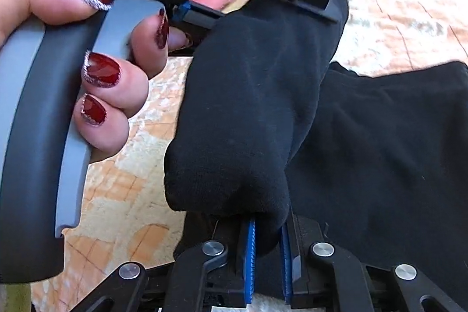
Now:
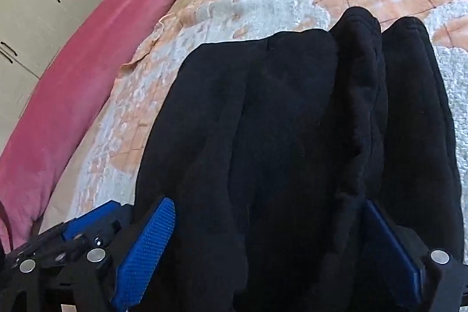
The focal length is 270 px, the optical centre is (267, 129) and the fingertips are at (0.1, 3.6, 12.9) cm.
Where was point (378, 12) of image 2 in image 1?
[430, 59]
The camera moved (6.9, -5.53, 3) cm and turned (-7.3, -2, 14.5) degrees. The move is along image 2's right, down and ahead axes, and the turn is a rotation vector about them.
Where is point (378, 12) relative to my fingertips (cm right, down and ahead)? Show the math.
In image 1: (430, 59)
Lens distortion: too large to triangulate
Estimated depth ≈ 22.4 cm
Right of the camera ≈ 10.6 cm
Down from the camera ≈ -11.2 cm
From the fingertips = (right, down, depth) - fingertips = (10.6, -11.2, 22.4) - (0.1, 3.6, 12.9) = (10.5, -14.8, 9.5) cm
Between the fingers? no
